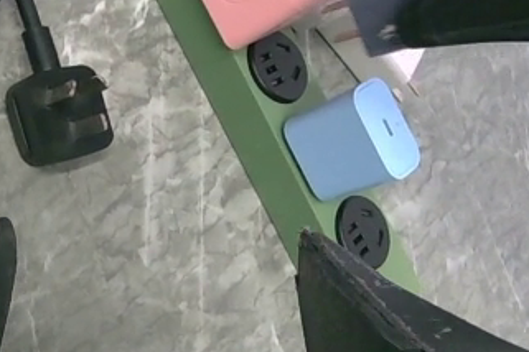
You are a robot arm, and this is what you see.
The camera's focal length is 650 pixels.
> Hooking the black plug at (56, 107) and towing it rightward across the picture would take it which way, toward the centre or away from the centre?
toward the centre
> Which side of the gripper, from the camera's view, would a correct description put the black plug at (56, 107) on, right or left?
left
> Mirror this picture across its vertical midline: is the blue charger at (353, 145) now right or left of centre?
left
